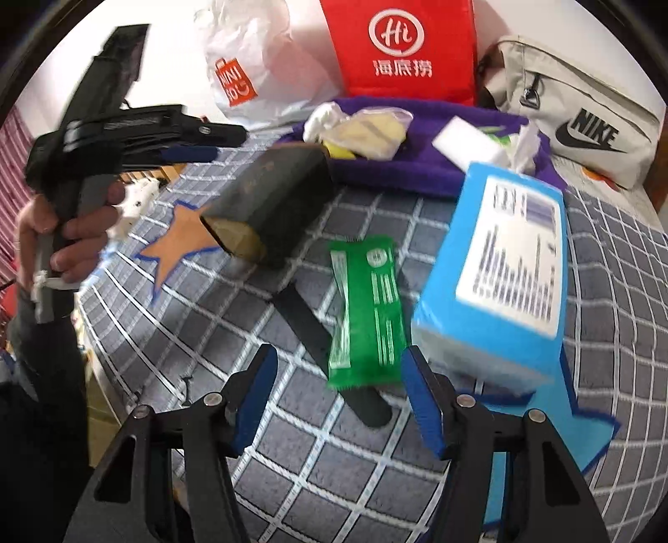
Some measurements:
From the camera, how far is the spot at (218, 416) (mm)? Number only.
64
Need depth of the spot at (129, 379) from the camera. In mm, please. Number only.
189
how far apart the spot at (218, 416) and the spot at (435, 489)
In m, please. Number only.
0.14
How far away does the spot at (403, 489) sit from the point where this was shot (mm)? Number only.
119
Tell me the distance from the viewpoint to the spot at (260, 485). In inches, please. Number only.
5
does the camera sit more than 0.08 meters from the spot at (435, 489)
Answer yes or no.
yes
